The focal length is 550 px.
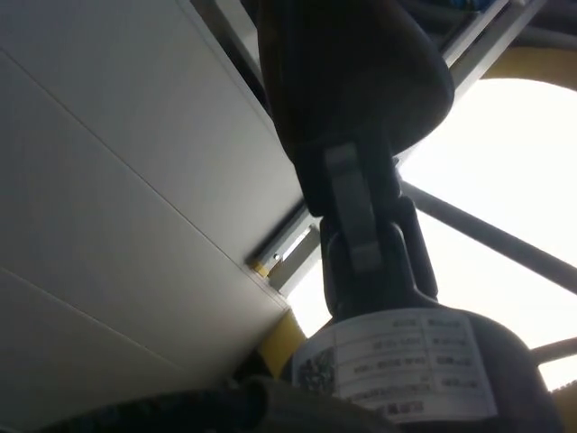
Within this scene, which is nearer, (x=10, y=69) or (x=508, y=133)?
(x=10, y=69)

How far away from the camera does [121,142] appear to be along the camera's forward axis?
1.537 m

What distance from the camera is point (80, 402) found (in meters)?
1.847

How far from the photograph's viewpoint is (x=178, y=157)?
1.679 m

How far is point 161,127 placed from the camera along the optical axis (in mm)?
1598

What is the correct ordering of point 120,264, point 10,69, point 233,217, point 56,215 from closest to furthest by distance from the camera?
point 10,69
point 56,215
point 120,264
point 233,217

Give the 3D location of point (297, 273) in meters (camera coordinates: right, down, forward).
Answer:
(0.029, 0.192, 2.217)

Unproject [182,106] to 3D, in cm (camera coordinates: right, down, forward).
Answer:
(-31.5, -35.1, 161.4)

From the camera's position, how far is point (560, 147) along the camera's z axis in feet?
7.053

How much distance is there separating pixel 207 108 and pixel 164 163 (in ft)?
0.700

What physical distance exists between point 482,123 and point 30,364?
199.9cm

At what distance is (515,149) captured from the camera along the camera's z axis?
2.266 metres

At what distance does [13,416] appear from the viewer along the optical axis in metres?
1.699

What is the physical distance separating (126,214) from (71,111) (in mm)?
355

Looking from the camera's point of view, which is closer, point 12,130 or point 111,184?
point 12,130

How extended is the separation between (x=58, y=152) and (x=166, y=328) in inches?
30.62

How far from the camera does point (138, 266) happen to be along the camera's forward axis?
5.750ft
